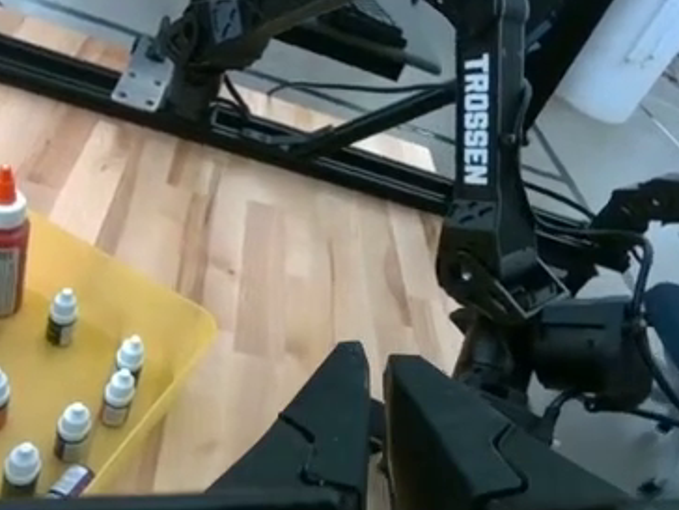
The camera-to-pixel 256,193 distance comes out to 0.674 m.
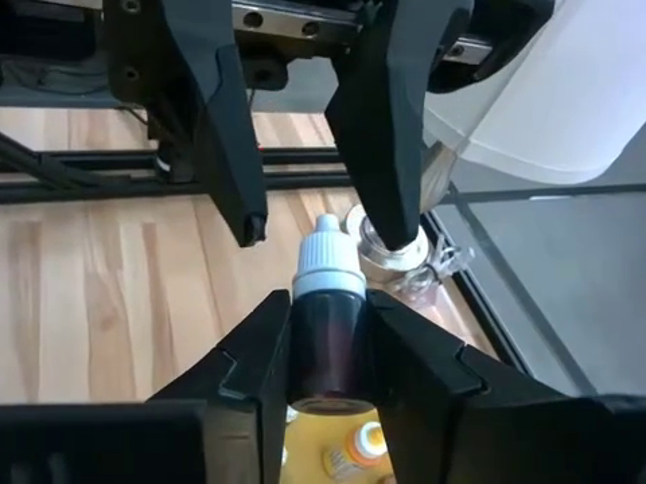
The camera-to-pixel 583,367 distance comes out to 1.778 m.
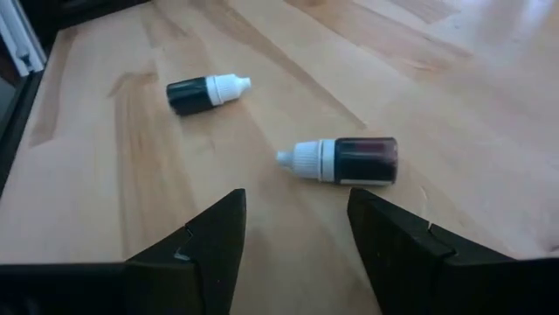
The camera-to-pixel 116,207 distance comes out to 0.121 m.
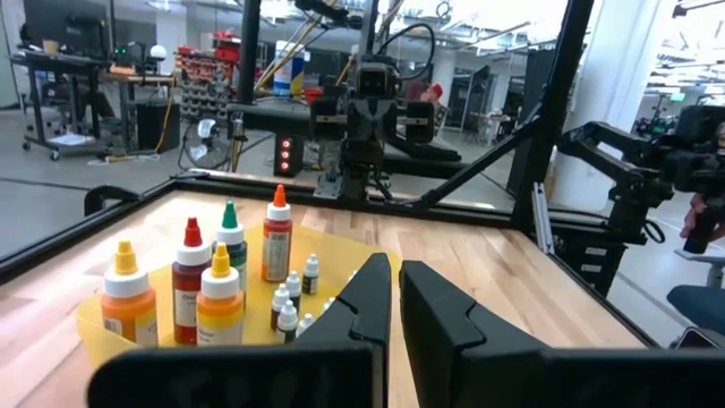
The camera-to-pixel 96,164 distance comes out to 2.829 m.
